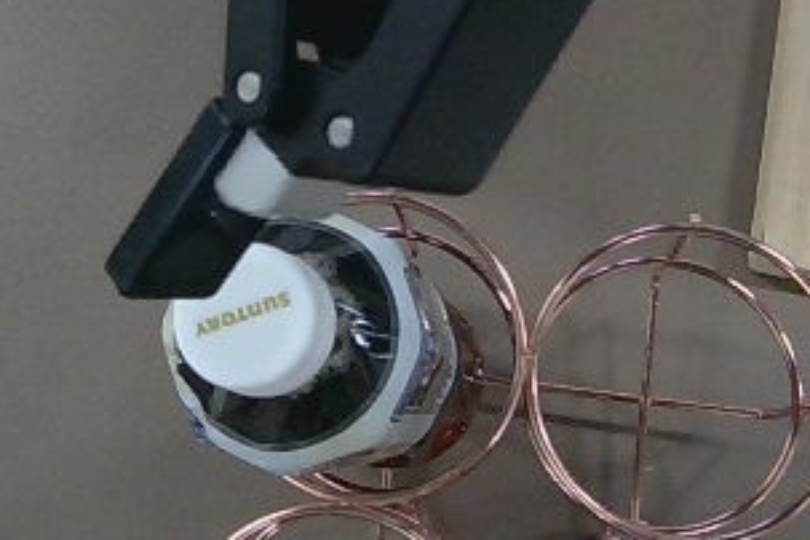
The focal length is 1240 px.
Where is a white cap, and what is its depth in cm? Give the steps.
Location: (255, 338)
Edges: (199, 374), (323, 281)
Apparent size = sqrt((323 - 199)^2 + (374 - 281)^2) = 155 px
Actual size: about 3.9 cm
Depth = focal length * actual size / apparent size = 1240 * 3.9 / 155 = 31.2 cm
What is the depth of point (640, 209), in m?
0.493
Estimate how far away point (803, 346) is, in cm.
47.5
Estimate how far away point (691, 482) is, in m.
0.460
